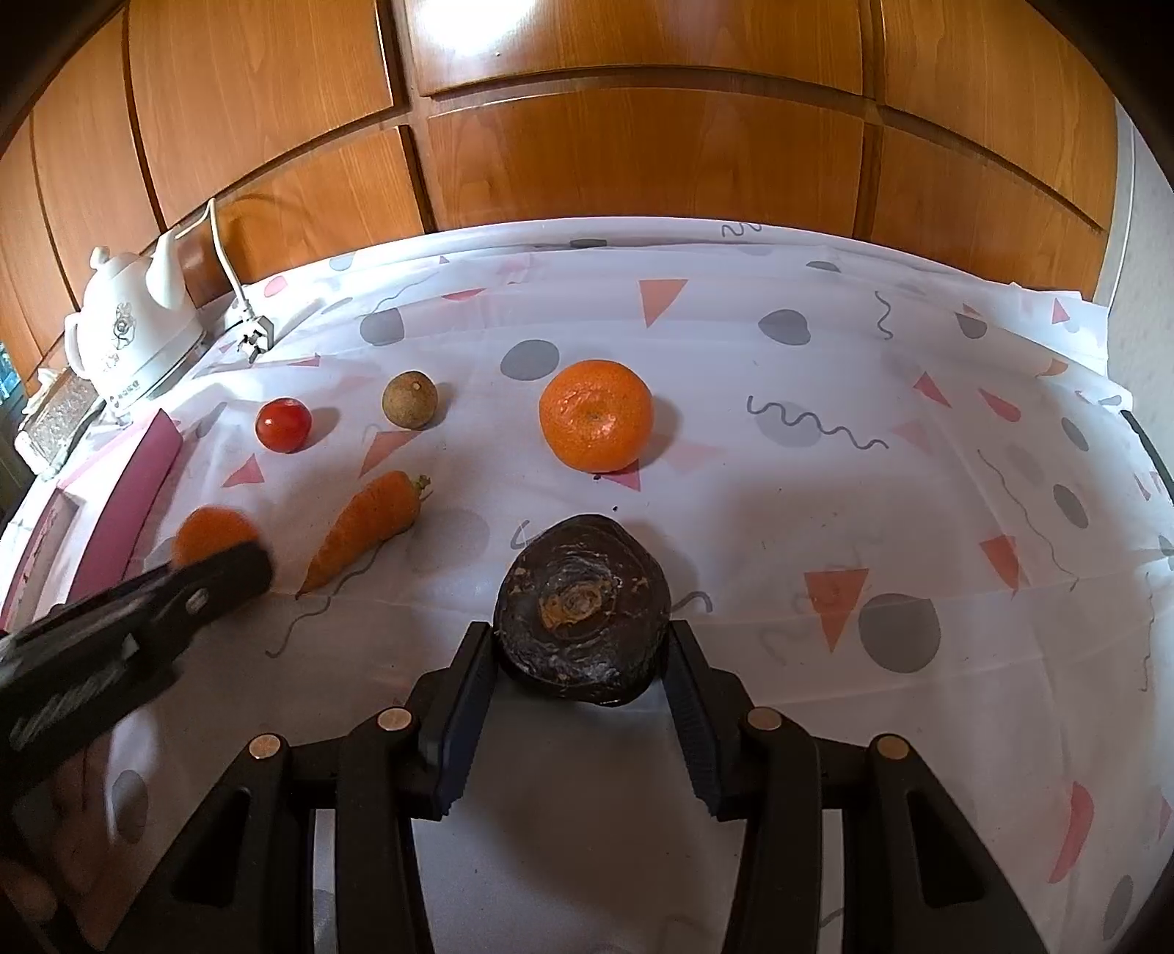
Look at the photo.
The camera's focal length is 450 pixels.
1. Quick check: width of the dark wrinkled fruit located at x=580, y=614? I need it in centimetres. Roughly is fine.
approx. 4 cm
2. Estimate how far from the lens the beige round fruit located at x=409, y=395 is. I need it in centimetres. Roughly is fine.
approx. 18 cm
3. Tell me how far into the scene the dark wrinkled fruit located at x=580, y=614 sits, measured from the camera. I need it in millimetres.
approx. 106 mm
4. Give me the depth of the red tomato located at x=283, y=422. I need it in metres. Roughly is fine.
approx. 0.18 m
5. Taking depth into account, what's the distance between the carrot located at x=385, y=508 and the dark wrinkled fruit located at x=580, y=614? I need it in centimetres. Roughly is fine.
approx. 8 cm
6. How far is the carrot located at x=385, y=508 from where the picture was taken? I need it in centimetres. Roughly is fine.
approx. 15 cm
